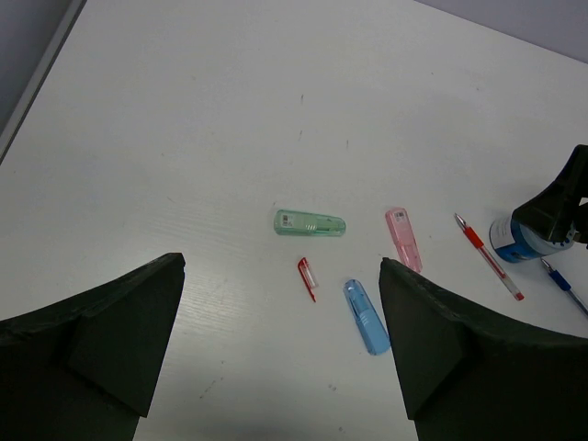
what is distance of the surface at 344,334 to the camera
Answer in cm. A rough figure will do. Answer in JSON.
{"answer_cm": 40}
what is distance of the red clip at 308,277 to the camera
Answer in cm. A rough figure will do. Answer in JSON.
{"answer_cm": 41}
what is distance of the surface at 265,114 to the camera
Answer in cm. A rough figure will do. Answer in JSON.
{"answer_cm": 46}
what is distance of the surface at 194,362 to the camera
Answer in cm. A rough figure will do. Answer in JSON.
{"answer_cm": 35}
